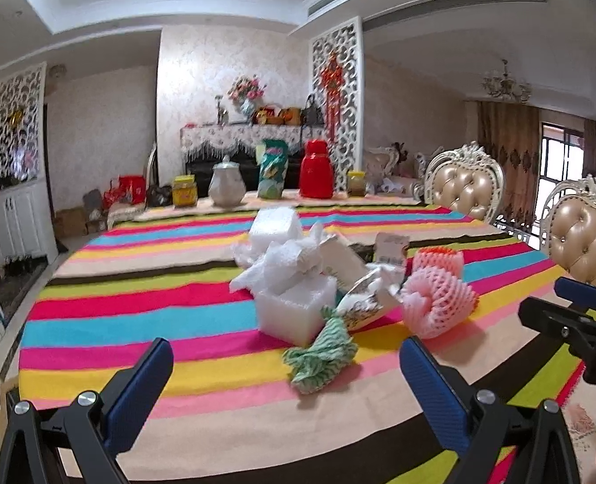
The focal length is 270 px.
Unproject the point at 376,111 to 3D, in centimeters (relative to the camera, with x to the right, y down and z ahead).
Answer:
(117.2, -196.2, 365.7)

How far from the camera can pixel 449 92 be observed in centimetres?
430.4

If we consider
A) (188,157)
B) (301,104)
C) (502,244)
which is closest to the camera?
(502,244)

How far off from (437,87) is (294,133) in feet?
11.42

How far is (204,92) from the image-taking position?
254.0 centimetres

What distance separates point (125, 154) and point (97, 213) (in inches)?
37.25

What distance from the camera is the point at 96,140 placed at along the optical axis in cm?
286.7

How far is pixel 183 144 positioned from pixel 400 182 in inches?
106.67

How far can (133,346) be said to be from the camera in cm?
25.0

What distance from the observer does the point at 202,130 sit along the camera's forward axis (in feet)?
7.86

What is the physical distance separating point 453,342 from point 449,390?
0.841 feet

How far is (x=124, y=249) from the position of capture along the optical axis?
0.53 m

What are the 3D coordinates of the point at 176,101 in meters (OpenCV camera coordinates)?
(-1.267, -1.526, 2.436)

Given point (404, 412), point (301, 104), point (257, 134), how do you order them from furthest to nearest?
1. point (301, 104)
2. point (257, 134)
3. point (404, 412)

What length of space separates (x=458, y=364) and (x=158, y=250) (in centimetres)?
56.9

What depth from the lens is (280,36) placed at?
2705mm

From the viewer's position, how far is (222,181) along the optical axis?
0.88m

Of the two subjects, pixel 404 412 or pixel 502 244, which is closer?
pixel 404 412

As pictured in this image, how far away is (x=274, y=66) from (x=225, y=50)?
620 millimetres

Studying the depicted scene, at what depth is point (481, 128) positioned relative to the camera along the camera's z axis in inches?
178.70

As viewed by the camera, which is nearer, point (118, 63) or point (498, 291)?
point (498, 291)

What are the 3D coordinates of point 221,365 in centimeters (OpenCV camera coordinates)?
(-7.5, 12.1, 24.2)

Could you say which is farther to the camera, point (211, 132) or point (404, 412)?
point (211, 132)
